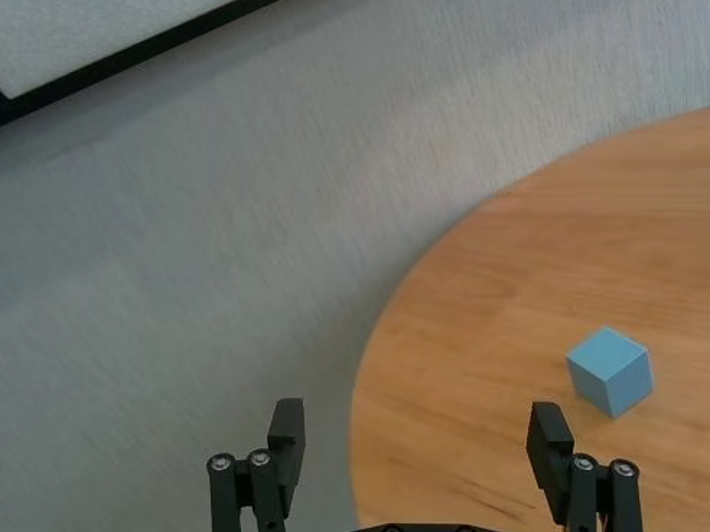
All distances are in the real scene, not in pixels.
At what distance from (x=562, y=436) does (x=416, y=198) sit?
1.317ft

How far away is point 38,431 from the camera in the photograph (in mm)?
506

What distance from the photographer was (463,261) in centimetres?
48.0

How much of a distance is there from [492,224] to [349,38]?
203 millimetres

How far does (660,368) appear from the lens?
308mm

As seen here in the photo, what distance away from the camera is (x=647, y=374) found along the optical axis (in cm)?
29.0

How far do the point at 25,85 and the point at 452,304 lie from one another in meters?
0.330

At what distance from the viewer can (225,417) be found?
0.558 meters

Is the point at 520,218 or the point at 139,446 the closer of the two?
the point at 520,218

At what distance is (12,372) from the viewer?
483mm

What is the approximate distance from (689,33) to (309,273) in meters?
0.455

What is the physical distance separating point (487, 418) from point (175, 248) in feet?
0.982

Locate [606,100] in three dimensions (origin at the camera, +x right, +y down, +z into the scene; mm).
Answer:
(255, -168, 561)

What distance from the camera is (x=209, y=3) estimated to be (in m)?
0.394

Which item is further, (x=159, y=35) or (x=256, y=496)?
(x=159, y=35)

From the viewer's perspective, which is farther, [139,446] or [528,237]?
[139,446]

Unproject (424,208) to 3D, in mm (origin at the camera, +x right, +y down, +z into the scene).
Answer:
(68, -55, 545)

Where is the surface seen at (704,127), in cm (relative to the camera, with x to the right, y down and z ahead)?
(32.2, -12.8, 50.4)

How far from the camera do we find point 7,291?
0.461 meters

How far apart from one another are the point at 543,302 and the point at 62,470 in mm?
451

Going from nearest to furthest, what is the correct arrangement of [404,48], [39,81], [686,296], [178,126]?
[686,296]
[39,81]
[178,126]
[404,48]

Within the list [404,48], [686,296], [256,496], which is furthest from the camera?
[404,48]

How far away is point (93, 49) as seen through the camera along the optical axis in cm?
38.2
